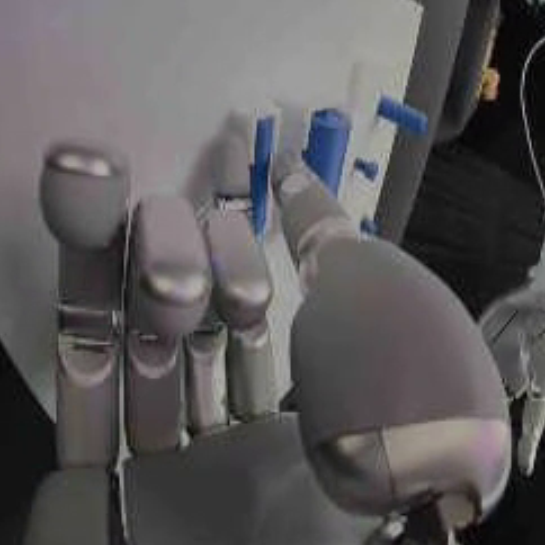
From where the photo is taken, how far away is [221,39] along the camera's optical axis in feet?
0.333

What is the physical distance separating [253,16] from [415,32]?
256 mm

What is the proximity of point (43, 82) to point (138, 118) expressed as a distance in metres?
0.034

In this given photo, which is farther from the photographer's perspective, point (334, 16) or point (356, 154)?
point (356, 154)

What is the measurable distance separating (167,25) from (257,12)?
0.142ft

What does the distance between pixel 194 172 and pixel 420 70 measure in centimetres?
36.1

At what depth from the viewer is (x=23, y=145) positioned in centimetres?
6.5

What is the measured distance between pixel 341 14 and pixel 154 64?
122 millimetres

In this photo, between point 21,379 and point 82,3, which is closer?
point 82,3

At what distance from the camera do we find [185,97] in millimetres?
102

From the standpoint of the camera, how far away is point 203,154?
4.74 inches

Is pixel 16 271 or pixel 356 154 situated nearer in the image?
pixel 16 271

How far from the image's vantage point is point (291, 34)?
12.7 centimetres

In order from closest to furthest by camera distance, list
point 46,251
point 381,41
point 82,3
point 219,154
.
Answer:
point 82,3
point 46,251
point 219,154
point 381,41

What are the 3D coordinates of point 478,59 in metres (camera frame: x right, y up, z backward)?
(0.979, 0.788, -1.087)

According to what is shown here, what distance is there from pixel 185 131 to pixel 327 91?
0.342ft

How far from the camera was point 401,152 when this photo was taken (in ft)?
1.365

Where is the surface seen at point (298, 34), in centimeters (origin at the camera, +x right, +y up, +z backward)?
(1.3, 9.4, -13.1)

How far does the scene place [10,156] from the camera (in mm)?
63

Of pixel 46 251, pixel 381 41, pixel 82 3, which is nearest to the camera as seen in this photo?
pixel 82 3

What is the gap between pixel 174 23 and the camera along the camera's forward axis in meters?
0.085

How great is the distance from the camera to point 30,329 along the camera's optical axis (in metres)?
0.088

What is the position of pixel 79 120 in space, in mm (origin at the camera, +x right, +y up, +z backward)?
(-58, 36, -76)
